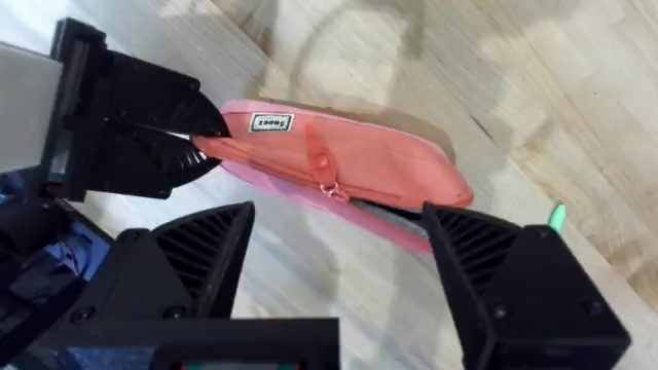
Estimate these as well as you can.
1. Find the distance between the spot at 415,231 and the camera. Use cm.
28.2 cm
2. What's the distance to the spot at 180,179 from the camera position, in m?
0.269 m
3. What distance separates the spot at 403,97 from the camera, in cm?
33.1 cm
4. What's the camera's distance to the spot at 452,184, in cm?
28.5 cm
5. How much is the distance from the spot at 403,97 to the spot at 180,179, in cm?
19.6 cm
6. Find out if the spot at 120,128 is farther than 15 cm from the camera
yep
